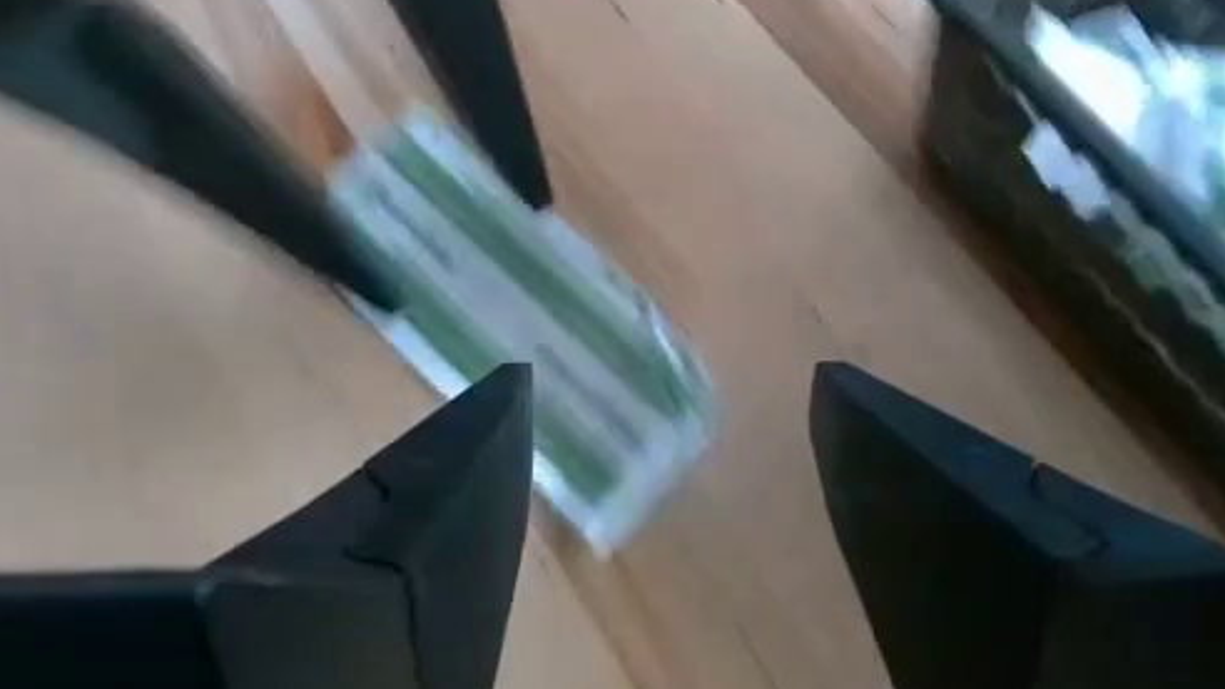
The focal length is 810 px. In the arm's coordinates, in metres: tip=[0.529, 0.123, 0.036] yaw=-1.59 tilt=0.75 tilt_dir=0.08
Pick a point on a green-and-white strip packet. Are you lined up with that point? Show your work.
Green-and-white strip packet: at (519, 294)
Going straight down, the gripper lands at: (686, 438)
Offset right in the picture: about -0.032 m
Offset up in the picture: about 0.027 m
Picture right, in the arm's axes = (cos(yaw), sin(yaw)) = (cos(-1.59), sin(-1.59)) = (-0.019, -1.000)
Picture up, in the arm's axes = (-sin(yaw), cos(yaw)) = (1.000, -0.019)
Move = offset right * picture right + offset up * picture up = -0.032 * (-0.019, -1.000) + 0.027 * (1.000, -0.019) = (0.028, 0.031) m
Target = tip + move = (0.529, 0.123) + (0.028, 0.031) = (0.557, 0.154) m
Distance to move = sqrt(0.028^2 + 0.031^2) = 0.042 m
Lined up (within 0.02 m)? 0.042 >= 0.02, so no
